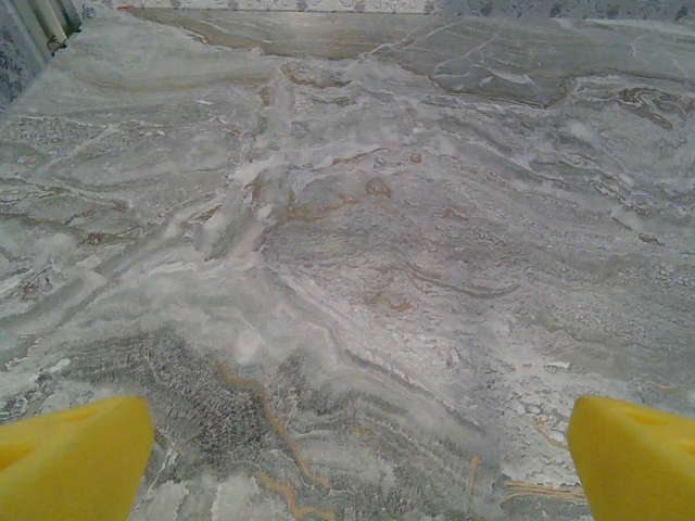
<question>Do you think the surface at (358,457) or the surface at (576,192) is closer to the camera?</question>
<answer>The surface at (358,457)</answer>
<question>Measure the surface at (358,457) to the surface at (356,251), straight line.</question>
<answer>Roughly 9.2 cm</answer>
<question>What is the depth separation between the surface at (603,477) and the surface at (356,251), the farther of the two?</question>
<answer>Roughly 12.2 cm</answer>
<question>Am I right that the surface at (370,45) is closer to the camera than the surface at (118,502), or not? True or false?</question>
<answer>False</answer>
<question>Where along the depth axis is the surface at (437,379), counting from the camera?</question>
<answer>Roughly 16.5 cm</answer>
